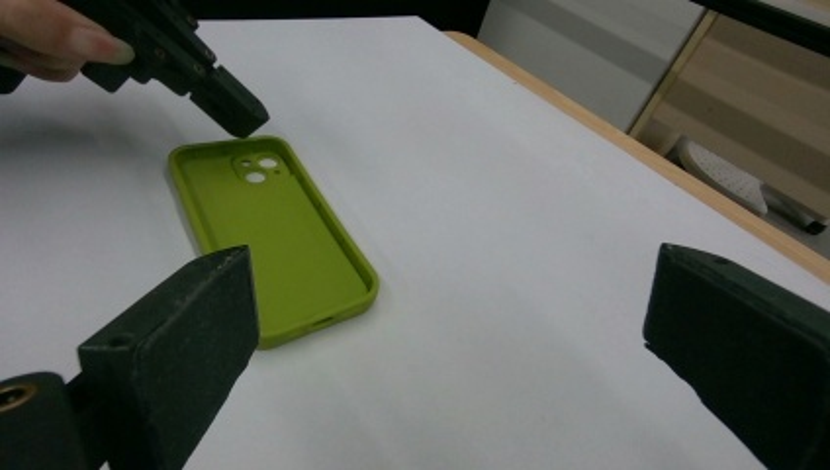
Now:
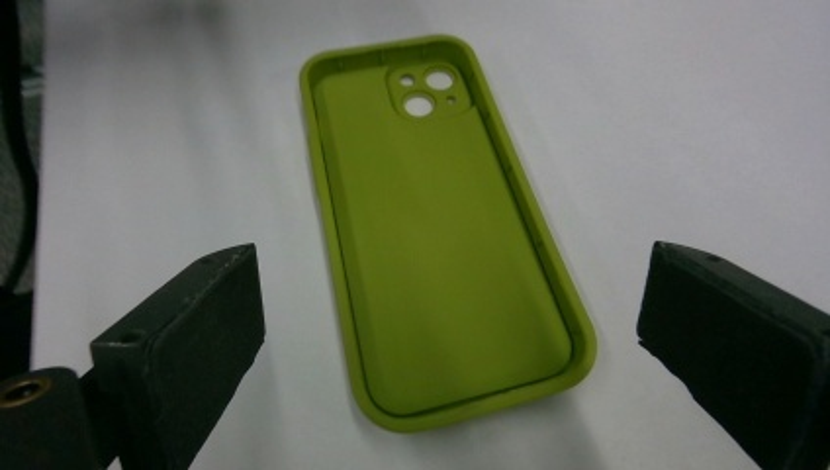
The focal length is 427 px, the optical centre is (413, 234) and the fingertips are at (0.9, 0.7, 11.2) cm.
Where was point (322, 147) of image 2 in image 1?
[193, 201]
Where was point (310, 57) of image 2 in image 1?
[175, 148]
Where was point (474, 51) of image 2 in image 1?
[289, 145]
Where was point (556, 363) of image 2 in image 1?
[359, 295]
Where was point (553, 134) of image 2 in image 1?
[344, 187]
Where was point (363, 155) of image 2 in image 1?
[220, 205]
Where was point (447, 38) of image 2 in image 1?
[271, 137]
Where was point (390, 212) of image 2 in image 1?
[244, 235]
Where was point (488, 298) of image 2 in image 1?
[314, 271]
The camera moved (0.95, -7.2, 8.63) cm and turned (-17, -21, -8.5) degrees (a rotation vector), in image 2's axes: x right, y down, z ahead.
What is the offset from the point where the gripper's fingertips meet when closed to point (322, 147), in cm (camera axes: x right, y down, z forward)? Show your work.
In image 1: (193, 201)
Lens distortion: small
With the camera's turn undone = (193, 201) rotated by (17, 21, 8.5) degrees = (374, 56)
Parallax in y = 56 - 147 = -91 px
Pixels from centre = 56 - 234 = -178 px
Depth = (focal length · move down - pixels from centre · move ahead) / parallax = (427 · (-7.2) - (-178) · 8.63) / (-91) = (-3074.4 - (-1536.14)) / (-91) = -1538.26 / (-91) = 16.9 cm
Right of the camera = (x - centre x) · depth / focal length = (322 - 413) · 16.9 / 427 = -3.6 cm
Down from the camera = (y - centre y) · depth / focal length = (147 - 234) · 16.9 / 427 = -3.4 cm
Offset = (right, down, depth) - fingertips = (-3.6, -3.4, 16.9) - (0.9, 0.7, 11.2) = (-4.5, -4.1, 5.7) cm
Between the fingers? no
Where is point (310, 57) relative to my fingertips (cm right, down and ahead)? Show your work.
In image 1: (175, 148)
Lens distortion: small
With the camera's turn undone = (175, 148) rotated by (17, 21, 8.5) degrees = (361, -1)
Parallax in y = -1 - 57 = -58 px
Pixels from centre = -1 - 234 = -235 px
Depth = (focal length · move down - pixels from centre · move ahead) / parallax = (427 · (-7.2) - (-235) · 8.63) / (-58) = (-3074.4 - (-2028.05)) / (-58) = -1046.35 / (-58) = 18.0 cm
Right of the camera = (x - centre x) · depth / focal length = (310 - 413) · 18.0 / 427 = -4.3 cm
Down from the camera = (y - centre y) · depth / focal length = (57 - 234) · 18.0 / 427 = -7.5 cm
Offset = (right, down, depth) - fingertips = (-4.3, -7.5, 18.0) - (0.9, 0.7, 11.2) = (-5.2, -8.2, 6.8) cm
Between the fingers? no
